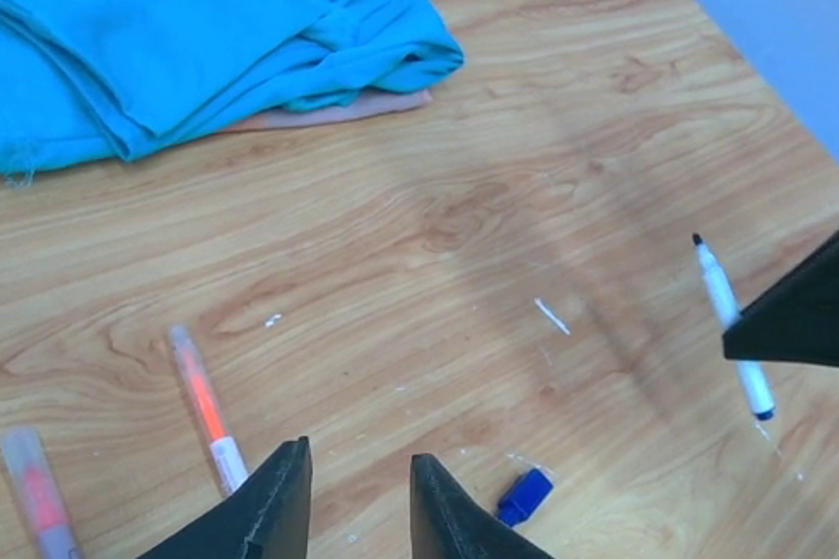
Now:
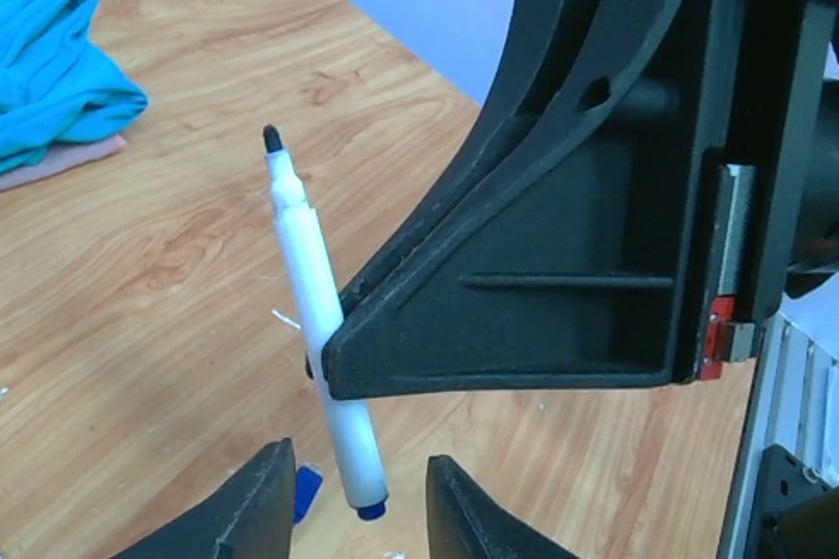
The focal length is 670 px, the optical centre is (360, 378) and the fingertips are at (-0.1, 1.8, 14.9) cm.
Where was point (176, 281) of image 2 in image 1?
[450, 247]
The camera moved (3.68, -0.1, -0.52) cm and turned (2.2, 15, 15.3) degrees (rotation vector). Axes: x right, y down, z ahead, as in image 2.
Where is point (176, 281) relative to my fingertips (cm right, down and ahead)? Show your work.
Same point in image 1: (450, 247)
Lens distortion: small
Corrected for the turn = (450, 247) rotated by (-2.2, -15, -15.3) degrees = (241, 277)
Disparity in x = 241 - 176 = 65 px
Pixels from centre = 241 - 360 = -119 px
Depth = (focal length · move right - pixels from centre · move ahead) / disparity = (670 · 3.68 - (-119) · (-0.52)) / 65 = (2465.6 - 61.88) / 65 = 2403.72 / 65 = 37.0 cm
Right of the camera = (x - centre x) · depth / focal length = (176 - 360) · 37.0 / 670 = -10.2 cm
Down from the camera = (y - centre y) · depth / focal length = (281 - 378) · 37.0 / 670 = -5.4 cm
From the fingertips = (right, down, depth) - fingertips = (-10.2, -5.4, 37.0) - (-0.1, 1.8, 14.9) = (-10.1, -7.2, 22.1) cm
Between the fingers? no
